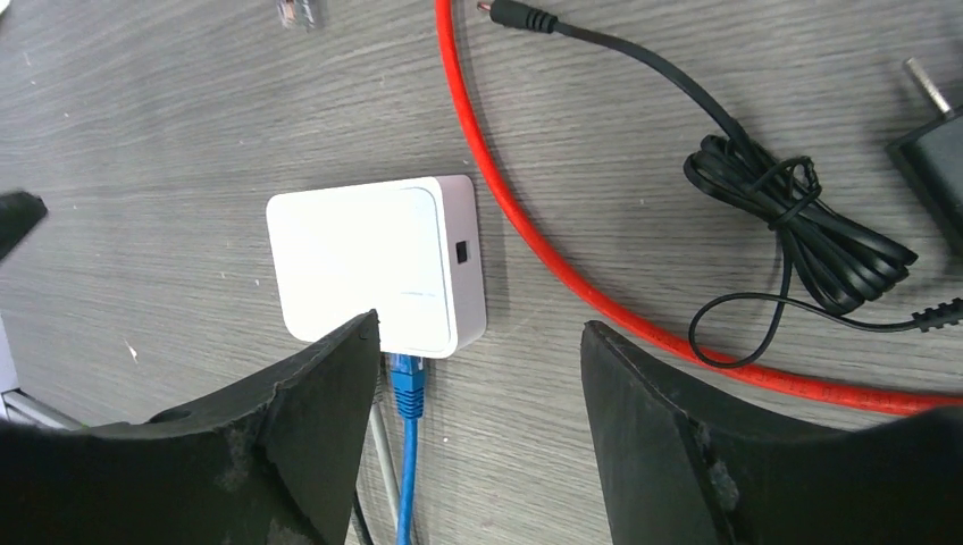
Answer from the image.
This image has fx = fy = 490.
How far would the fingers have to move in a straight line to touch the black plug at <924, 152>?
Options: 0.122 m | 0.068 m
0.122 m
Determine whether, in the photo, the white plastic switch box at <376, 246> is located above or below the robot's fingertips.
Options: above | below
above
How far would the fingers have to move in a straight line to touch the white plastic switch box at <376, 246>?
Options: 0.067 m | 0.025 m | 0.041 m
0.067 m
